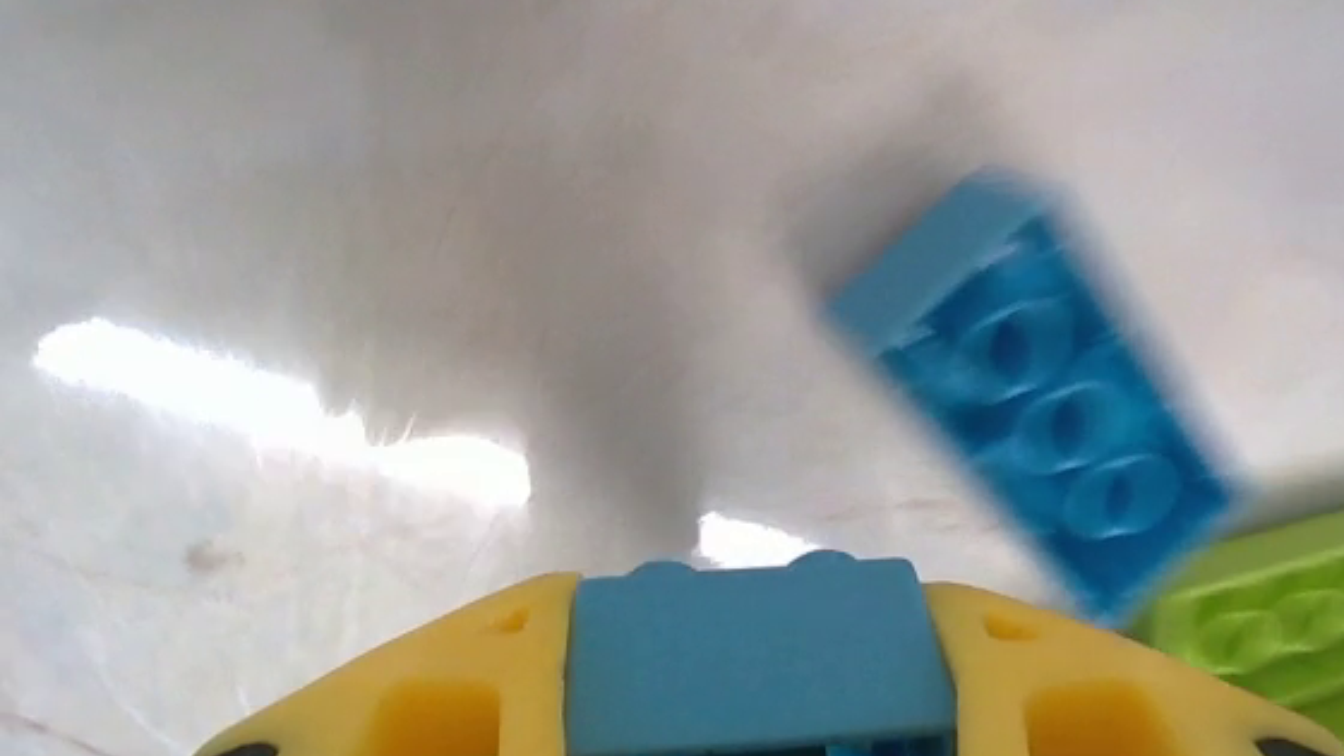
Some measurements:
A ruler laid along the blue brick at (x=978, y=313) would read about 0.07 metres.
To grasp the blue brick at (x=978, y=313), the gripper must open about 0.03 metres.
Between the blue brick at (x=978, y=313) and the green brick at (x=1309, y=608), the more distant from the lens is the green brick.
